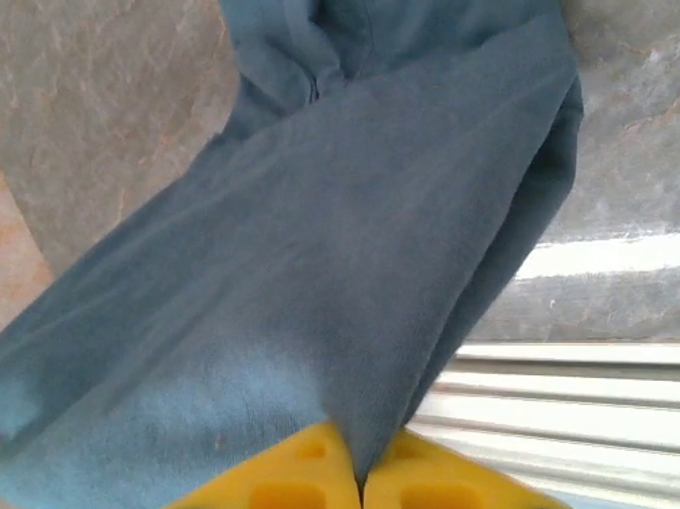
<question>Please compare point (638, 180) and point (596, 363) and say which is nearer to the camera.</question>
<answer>point (638, 180)</answer>
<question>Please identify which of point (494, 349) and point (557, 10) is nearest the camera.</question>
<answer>point (557, 10)</answer>
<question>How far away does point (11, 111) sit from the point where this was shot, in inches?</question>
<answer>approximately 22.3 inches</answer>
